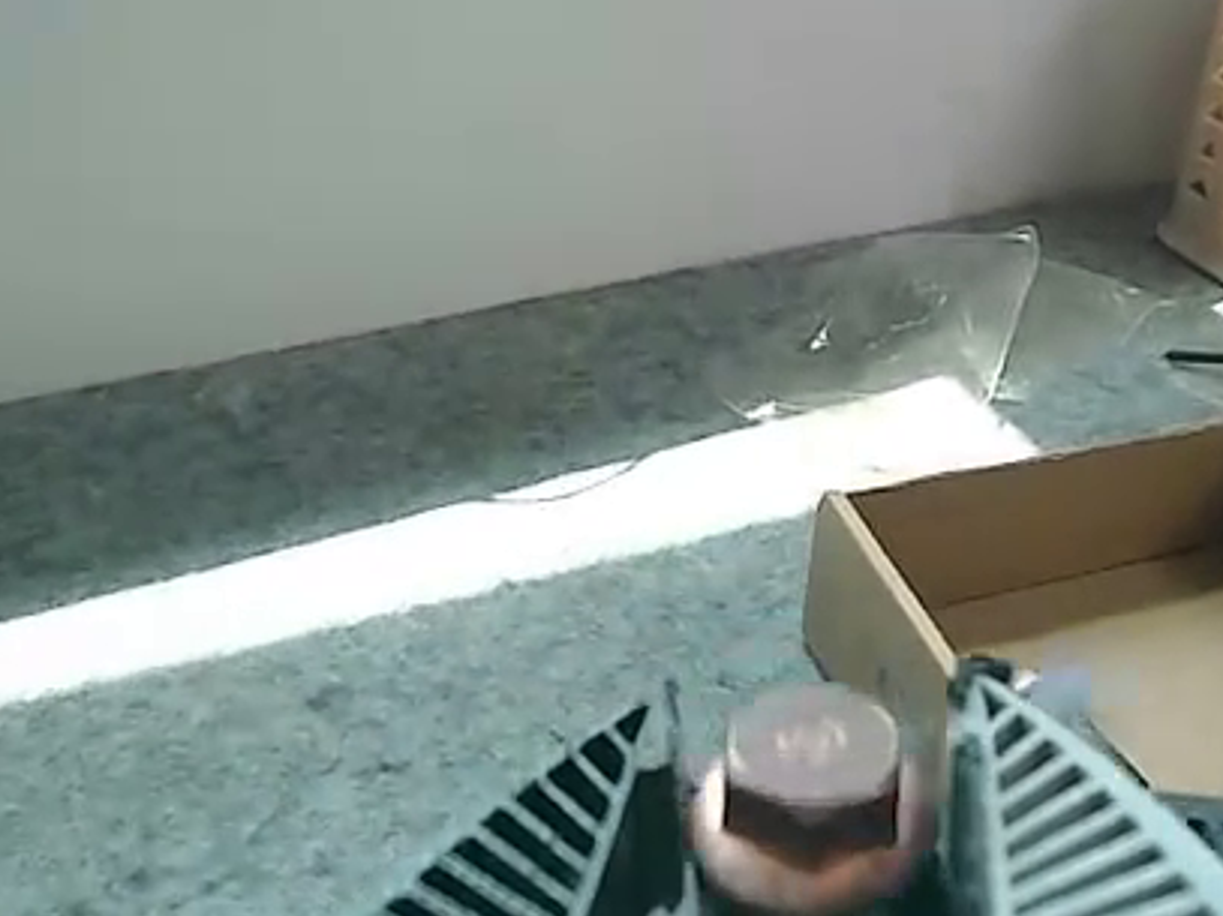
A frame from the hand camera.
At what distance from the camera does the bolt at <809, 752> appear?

118 millimetres

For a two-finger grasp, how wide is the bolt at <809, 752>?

15 millimetres

